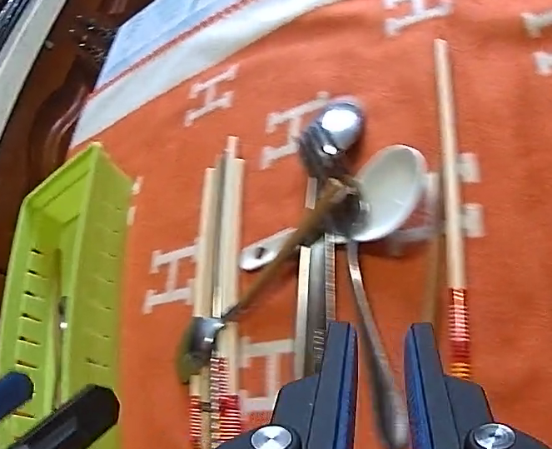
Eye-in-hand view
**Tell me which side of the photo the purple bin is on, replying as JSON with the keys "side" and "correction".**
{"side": "left", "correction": "The bin is lime green, not purple."}

**The single chopstick at pixel (450,177) is it farther from camera than the surface at (150,281)? Answer yes or no.**
no

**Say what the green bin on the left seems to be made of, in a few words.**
Plastic

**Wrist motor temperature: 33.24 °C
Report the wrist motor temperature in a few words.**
33.24 °C

**For this image, determine the depth of the metal handle at pixel (384,369). A rough figure will do.**
around 21 cm

**Please determine how far apart the surface at (384,319) and the surface at (150,281) are. A rough figure will do.**
around 18 cm

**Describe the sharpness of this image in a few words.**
Somewhat blurry, with motion blur

**Can you measure the metal handle at pixel (384,369) to the single chopstick at pixel (450,177)? A rough figure will do.**
around 9 cm

